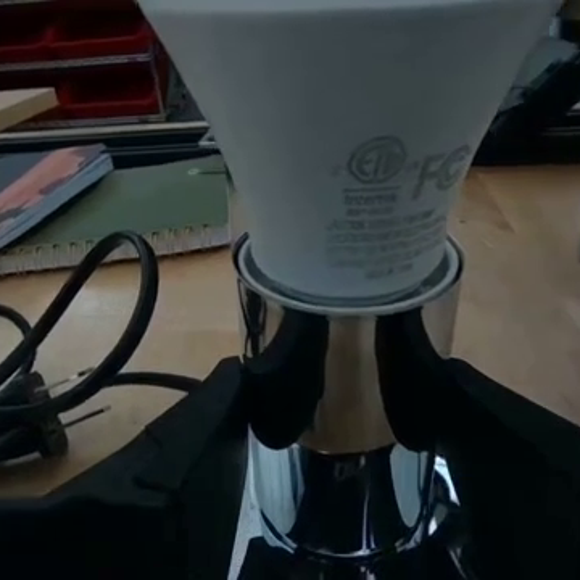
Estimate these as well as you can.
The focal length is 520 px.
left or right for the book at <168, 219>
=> Compared with the jaws, the book at <168, 219> is off to the left.
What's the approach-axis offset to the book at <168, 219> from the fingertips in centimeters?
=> In the gripper's forward direction, the gap from the tips to the book at <168, 219> measures 18.1 centimetres.
